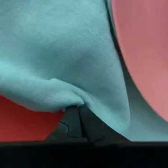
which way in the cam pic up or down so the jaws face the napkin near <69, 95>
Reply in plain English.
To line up on the napkin near <69, 95>, the camera view shows the gripper should go up.

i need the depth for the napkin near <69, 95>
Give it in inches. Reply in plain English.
Along the camera's viewing axis, the napkin near <69, 95> is 4 inches out.

